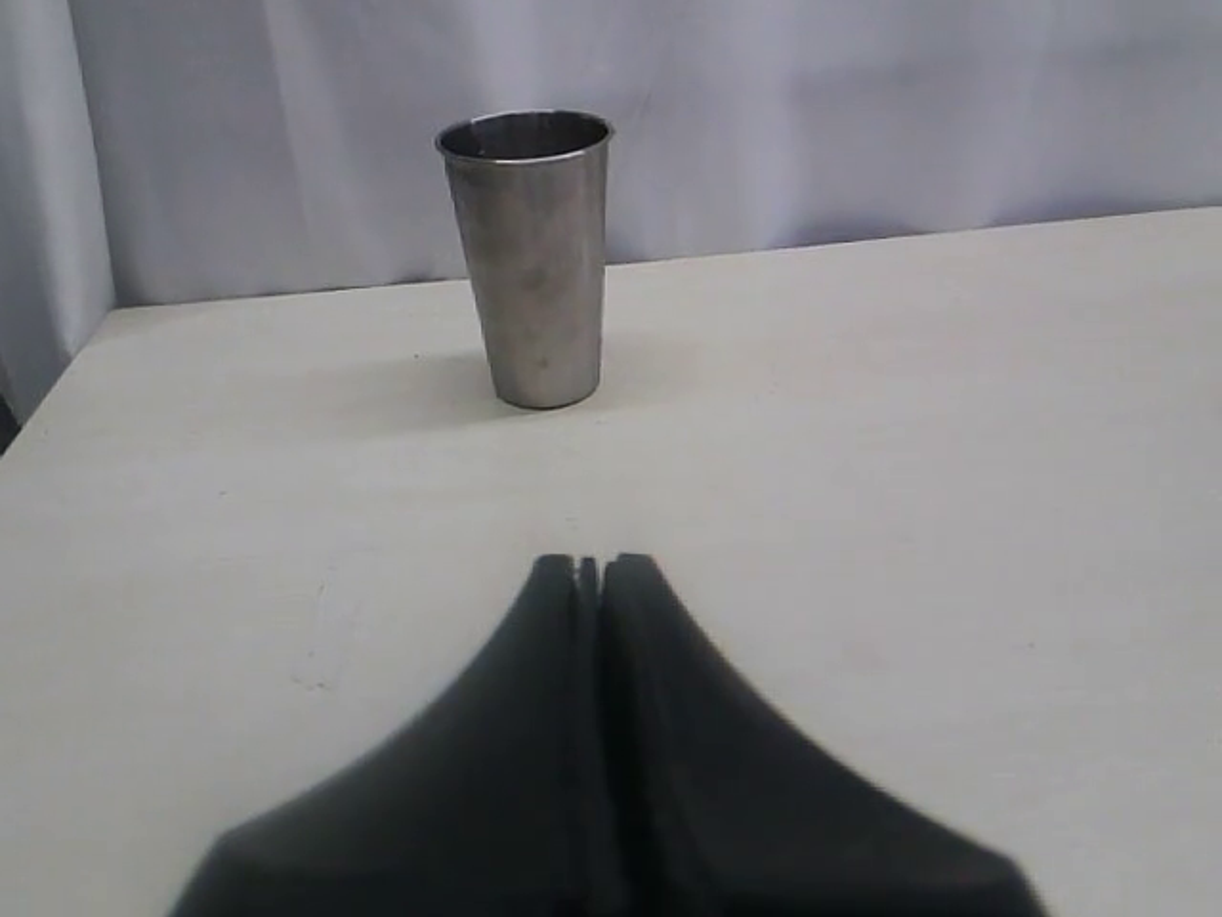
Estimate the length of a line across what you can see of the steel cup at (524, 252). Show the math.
Actual size ≈ 16.0 cm
Edges: (524, 113), (524, 407)
Apparent size = 407 - 113 = 294 px
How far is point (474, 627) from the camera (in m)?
0.377
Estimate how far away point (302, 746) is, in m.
0.334
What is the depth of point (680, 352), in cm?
56.2
